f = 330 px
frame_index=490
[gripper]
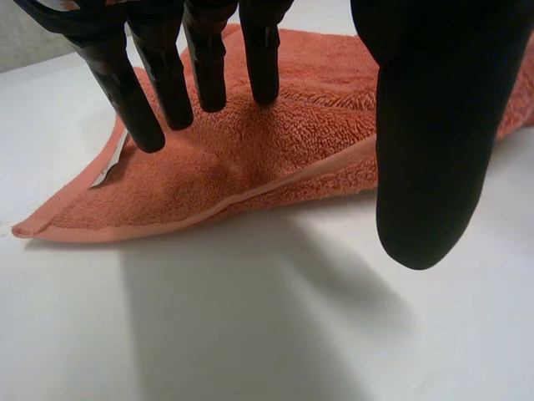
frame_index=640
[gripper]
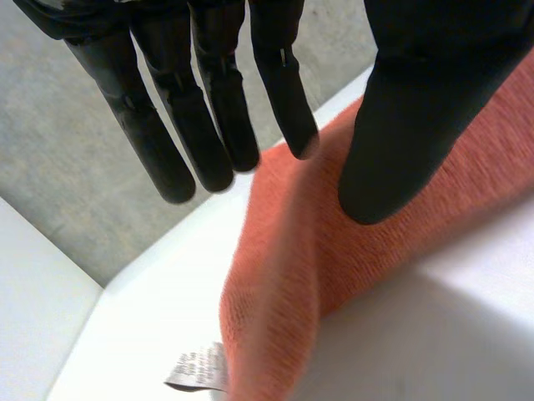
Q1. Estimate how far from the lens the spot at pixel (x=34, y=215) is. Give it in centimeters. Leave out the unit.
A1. 58.9

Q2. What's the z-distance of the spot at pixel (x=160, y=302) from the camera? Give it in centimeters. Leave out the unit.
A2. 36.6

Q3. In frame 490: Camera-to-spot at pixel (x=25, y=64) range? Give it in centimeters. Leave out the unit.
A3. 61.9

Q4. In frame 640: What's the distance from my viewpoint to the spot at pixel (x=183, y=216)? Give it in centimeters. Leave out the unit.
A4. 65.6

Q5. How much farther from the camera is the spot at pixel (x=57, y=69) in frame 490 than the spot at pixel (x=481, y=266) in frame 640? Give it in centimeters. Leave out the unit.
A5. 39.5

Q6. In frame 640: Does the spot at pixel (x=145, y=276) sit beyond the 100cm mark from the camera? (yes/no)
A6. no

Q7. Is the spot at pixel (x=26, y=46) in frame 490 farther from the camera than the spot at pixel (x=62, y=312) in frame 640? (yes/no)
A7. yes

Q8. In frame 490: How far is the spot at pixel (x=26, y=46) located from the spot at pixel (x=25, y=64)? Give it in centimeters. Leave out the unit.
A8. 3.3

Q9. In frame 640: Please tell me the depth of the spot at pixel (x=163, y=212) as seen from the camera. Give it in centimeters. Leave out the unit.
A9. 64.7

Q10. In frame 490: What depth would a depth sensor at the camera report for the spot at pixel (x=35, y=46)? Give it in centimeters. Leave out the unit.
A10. 61.4

